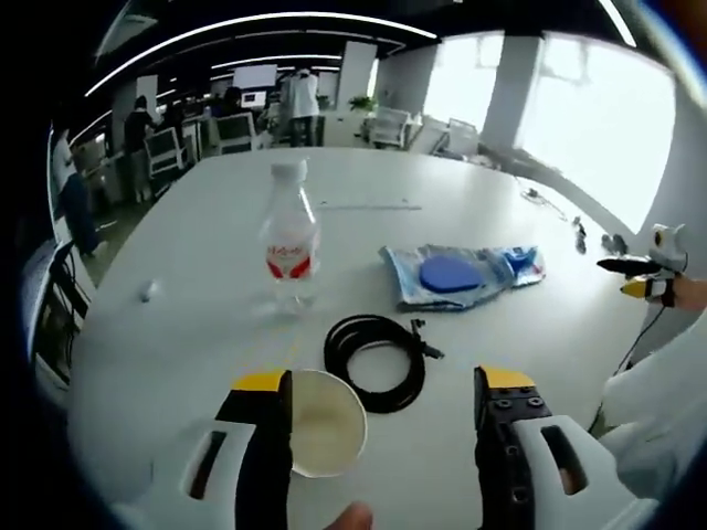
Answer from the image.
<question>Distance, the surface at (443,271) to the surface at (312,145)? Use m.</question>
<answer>About 2.79 m.</answer>
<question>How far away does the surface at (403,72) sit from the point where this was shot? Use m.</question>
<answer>About 3.86 m.</answer>
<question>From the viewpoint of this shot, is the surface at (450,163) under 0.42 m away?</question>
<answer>No.</answer>
